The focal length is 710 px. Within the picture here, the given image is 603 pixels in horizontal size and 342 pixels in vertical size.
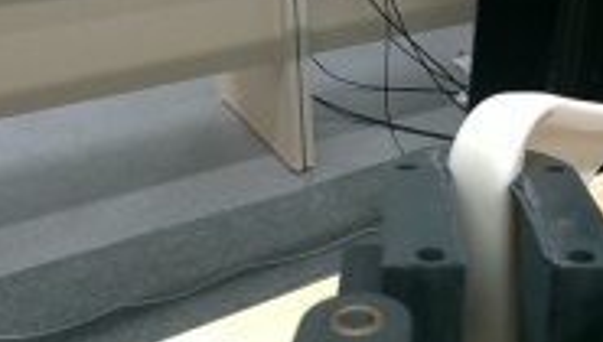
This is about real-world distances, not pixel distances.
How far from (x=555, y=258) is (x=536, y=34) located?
154.8 cm

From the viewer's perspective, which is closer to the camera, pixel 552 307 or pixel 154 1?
pixel 552 307

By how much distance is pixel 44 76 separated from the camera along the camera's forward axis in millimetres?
1573

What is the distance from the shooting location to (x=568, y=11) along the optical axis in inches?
56.14

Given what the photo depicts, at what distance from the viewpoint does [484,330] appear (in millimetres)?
92

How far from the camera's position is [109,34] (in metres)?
1.581

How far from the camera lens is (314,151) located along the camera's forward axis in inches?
79.74

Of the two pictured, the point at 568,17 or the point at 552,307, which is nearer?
the point at 552,307

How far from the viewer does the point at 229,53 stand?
171.5cm

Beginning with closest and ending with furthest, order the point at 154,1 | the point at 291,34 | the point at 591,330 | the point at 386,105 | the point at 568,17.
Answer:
the point at 591,330, the point at 568,17, the point at 154,1, the point at 291,34, the point at 386,105

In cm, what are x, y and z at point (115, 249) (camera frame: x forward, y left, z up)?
(171.3, 41.5, -17.8)

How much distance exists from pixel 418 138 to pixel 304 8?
55.3 cm

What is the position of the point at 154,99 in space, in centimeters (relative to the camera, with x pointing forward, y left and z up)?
(241.6, 46.6, 23.6)

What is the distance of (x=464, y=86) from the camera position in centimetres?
199.1

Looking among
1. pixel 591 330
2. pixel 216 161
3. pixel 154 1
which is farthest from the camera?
pixel 216 161

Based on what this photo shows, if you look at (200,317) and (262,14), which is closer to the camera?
(200,317)

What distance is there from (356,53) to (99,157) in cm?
95.8

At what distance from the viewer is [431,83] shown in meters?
2.324

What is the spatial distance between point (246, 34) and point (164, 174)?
1.647 ft

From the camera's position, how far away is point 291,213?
70.09 inches

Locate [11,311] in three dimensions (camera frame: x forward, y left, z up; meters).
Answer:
(1.561, 0.582, -0.286)

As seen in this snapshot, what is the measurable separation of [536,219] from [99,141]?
2196 millimetres

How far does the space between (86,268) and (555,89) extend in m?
1.120
